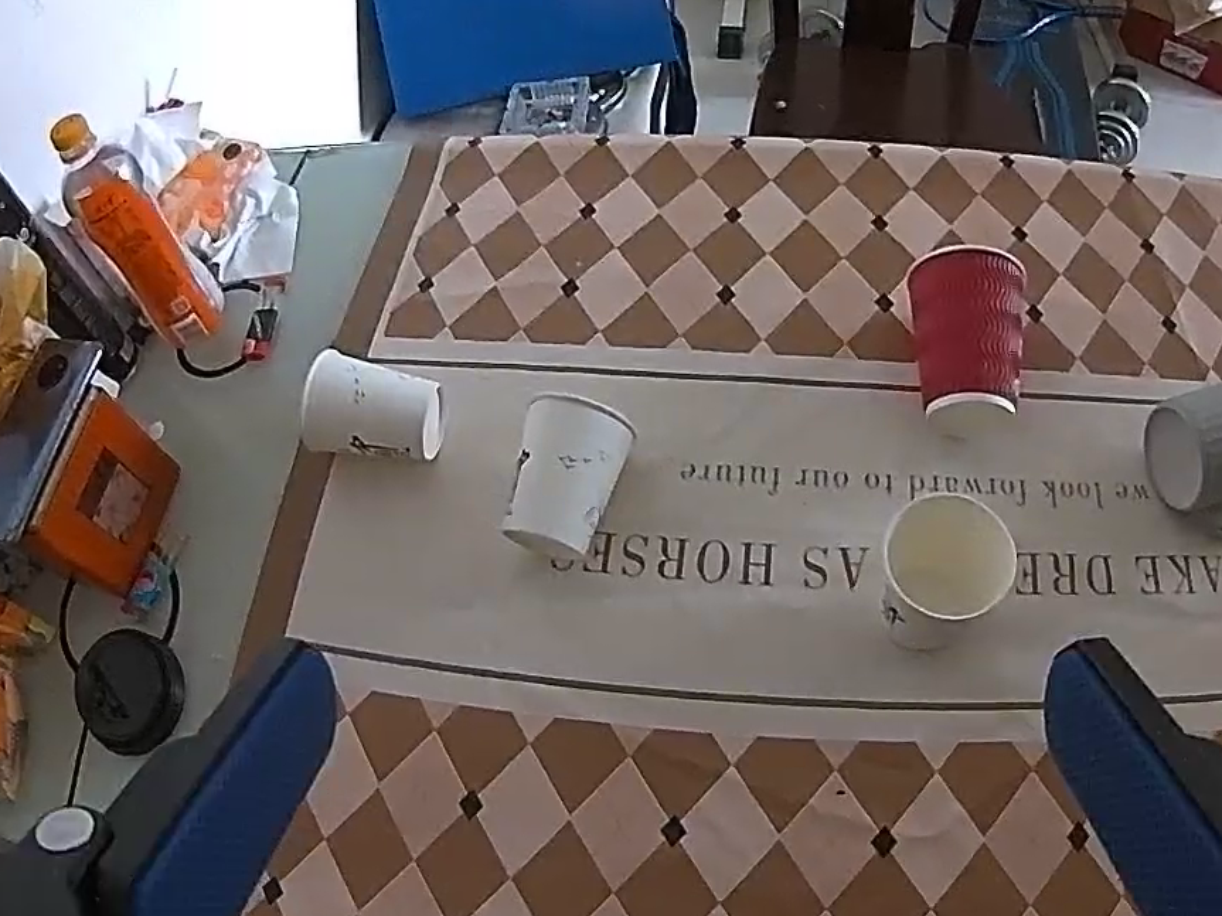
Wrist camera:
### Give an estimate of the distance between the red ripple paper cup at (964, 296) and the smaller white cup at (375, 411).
403 mm.

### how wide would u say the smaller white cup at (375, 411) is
62 mm.

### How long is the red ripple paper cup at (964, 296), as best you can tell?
128 mm.

